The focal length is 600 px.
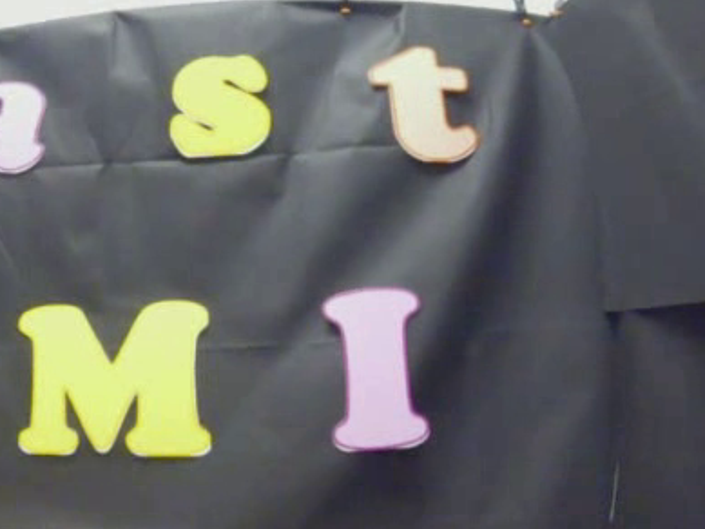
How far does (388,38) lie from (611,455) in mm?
527

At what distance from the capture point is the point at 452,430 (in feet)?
1.650

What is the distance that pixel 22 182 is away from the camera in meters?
0.528

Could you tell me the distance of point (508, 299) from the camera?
0.534 metres

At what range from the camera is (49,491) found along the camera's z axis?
1.476 ft

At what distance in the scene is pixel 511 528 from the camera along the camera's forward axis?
48.3 cm

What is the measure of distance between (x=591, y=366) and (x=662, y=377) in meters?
0.078

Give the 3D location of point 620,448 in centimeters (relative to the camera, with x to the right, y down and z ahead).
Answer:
(26.9, 18.6, 49.7)

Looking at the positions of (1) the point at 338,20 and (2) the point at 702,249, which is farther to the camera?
(1) the point at 338,20

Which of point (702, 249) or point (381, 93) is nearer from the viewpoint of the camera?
point (702, 249)

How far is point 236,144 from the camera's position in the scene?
0.554m

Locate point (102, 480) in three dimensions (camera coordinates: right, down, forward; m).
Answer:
(-0.223, 0.223, 0.460)

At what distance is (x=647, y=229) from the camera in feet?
1.578

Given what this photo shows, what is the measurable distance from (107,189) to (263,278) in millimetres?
187

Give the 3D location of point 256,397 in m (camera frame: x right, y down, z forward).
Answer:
(-0.083, 0.133, 0.496)

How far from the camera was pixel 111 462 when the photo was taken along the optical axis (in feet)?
1.531

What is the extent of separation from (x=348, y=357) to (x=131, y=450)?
0.219 metres

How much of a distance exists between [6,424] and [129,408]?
130 mm

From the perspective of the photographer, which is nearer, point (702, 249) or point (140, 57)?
point (702, 249)

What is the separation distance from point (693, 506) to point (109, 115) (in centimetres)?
69.6

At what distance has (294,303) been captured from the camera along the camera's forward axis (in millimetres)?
522
